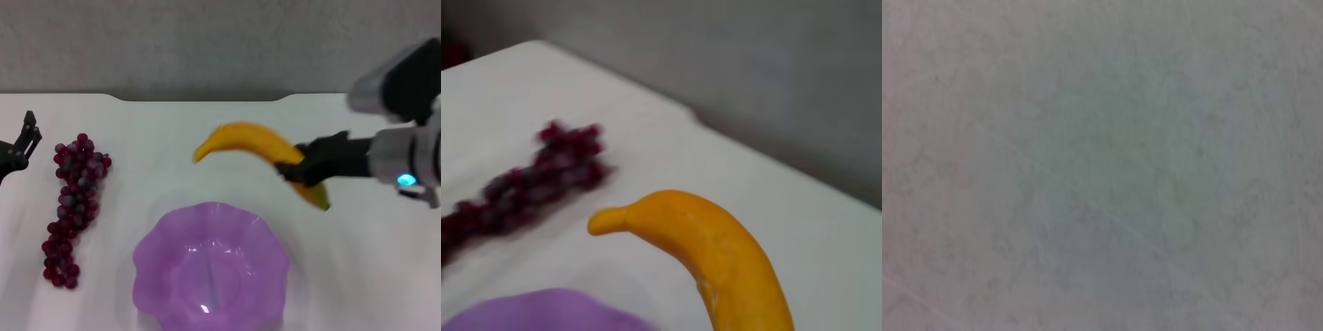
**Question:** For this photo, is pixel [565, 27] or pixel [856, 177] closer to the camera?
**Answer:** pixel [856, 177]

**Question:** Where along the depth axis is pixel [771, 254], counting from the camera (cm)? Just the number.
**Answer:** 43.1

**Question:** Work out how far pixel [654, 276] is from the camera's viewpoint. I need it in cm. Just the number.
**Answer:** 40.9

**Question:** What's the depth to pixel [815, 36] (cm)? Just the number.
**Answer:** 45.0

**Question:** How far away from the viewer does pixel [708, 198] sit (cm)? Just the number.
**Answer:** 49.5

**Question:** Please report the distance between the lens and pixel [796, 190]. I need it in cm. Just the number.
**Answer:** 50.9

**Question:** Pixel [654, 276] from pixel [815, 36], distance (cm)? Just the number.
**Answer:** 30.3

